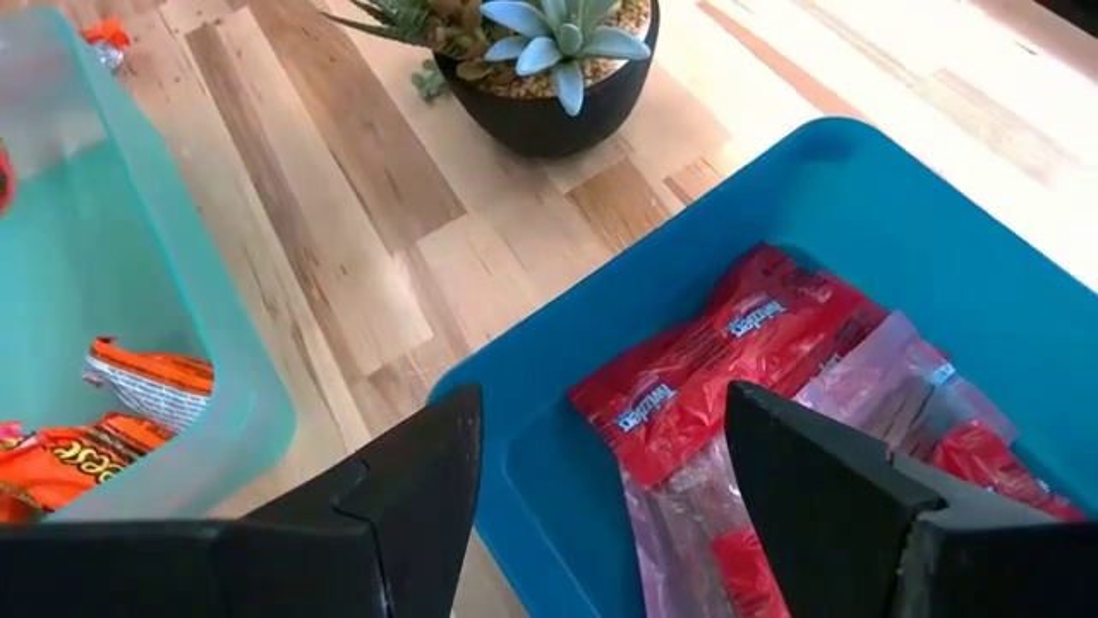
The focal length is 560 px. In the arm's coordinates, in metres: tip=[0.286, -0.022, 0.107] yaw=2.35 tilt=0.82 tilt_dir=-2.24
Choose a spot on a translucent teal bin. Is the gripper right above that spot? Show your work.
Translucent teal bin: pixel (112, 268)
Where the gripper would land: (625, 486)
Offset right in the picture: about -0.256 m
Offset up in the picture: about 0.108 m
Picture right, in the arm's axes = (cos(yaw), sin(yaw)) = (cos(2.35), sin(2.35)) = (-0.703, 0.711)
Picture up, in the arm's axes = (-sin(yaw), cos(yaw)) = (-0.711, -0.703)
Move = offset right * picture right + offset up * picture up = -0.256 * (-0.703, 0.711) + 0.108 * (-0.711, -0.703) = (0.103, -0.258) m
Goal = tip + move = (0.286, -0.022) + (0.103, -0.258) = (0.389, -0.280) m
Distance to move = sqrt(0.103^2 + (-0.258)^2) = 0.278 m
Lined up (within 0.02 m)? 0.278 >= 0.02, so no
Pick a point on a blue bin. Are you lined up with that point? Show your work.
Blue bin: pixel (836, 196)
Where the gripper would land: (625, 486)
Offset right in the picture: about 0.086 m
Offset up in the picture: about 0.103 m
Picture right, in the arm's axes = (cos(yaw), sin(yaw)) = (cos(2.35), sin(2.35)) = (-0.703, 0.711)
Picture up, in the arm's axes = (-sin(yaw), cos(yaw)) = (-0.711, -0.703)
Move = offset right * picture right + offset up * picture up = 0.086 * (-0.703, 0.711) + 0.103 * (-0.711, -0.703) = (-0.134, -0.011) m
Goal = tip + move = (0.286, -0.022) + (-0.134, -0.011) = (0.152, -0.033) m
Distance to move = sqrt((-0.134)^2 + (-0.011)^2) = 0.134 m
Lined up (within 0.02 m)? 0.134 >= 0.02, so no
